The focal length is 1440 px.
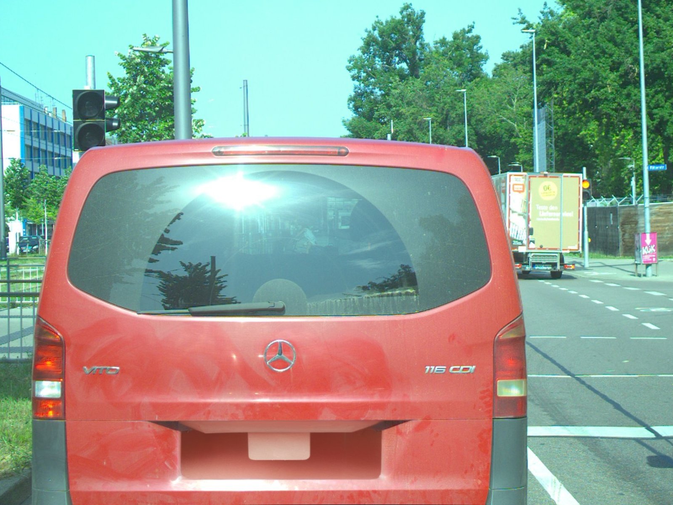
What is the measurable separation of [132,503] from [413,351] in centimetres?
110

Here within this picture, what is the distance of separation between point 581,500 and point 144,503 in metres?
3.83

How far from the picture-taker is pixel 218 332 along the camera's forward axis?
4953 mm

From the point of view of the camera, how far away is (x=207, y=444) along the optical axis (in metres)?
5.04

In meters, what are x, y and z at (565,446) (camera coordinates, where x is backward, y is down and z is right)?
(-10.30, 1.38, 1.64)

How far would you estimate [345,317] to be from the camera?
16.3 feet

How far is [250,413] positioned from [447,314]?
2.50ft

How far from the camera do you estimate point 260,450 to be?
5.40 meters

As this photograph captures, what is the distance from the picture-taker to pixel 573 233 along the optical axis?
40.7 meters

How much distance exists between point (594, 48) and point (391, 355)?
7066 centimetres

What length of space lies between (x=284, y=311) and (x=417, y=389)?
0.53 metres

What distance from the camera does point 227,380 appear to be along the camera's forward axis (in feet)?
16.3

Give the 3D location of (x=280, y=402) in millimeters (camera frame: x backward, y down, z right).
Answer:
(-4939, 509, -192)

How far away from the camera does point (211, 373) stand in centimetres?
497

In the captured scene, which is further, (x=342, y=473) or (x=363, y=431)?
(x=342, y=473)

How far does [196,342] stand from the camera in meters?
4.97

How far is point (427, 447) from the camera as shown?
197 inches

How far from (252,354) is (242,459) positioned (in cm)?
42

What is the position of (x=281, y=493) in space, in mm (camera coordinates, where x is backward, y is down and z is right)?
(-4975, 826, -189)
